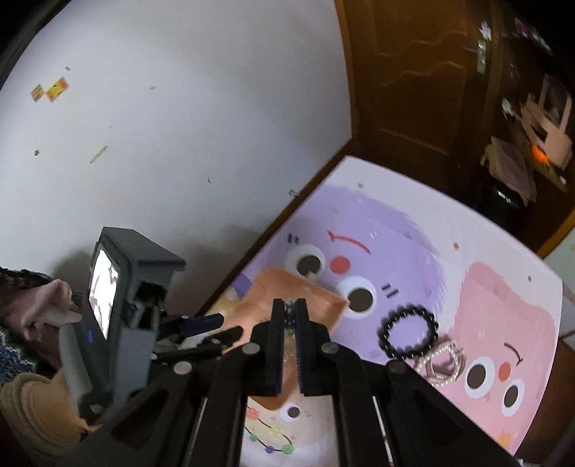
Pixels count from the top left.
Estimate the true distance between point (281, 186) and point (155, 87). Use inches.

My estimate is 30.5 in.

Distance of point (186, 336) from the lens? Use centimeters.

Depth: 19.1 cm.

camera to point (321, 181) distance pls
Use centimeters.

127.3 cm or so.

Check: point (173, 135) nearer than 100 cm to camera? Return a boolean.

true

